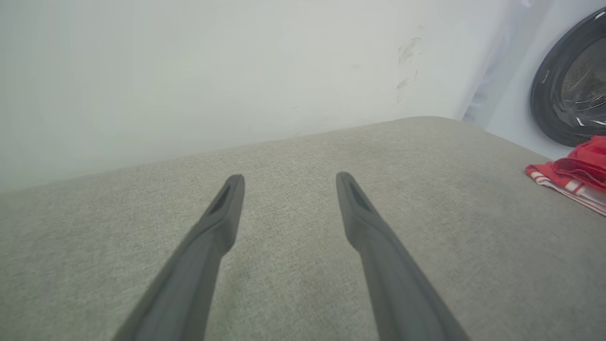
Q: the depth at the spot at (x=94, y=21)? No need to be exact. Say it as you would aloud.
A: Three hundred four millimetres.
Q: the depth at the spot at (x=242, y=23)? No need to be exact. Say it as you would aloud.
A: Three hundred ninety-nine millimetres.
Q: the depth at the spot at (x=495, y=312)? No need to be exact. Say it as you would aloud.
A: One hundred forty-eight millimetres.
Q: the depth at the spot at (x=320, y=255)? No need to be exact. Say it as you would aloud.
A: One hundred seventy-four millimetres.
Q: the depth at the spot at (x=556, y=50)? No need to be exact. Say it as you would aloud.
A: Six hundred sixty-eight millimetres.
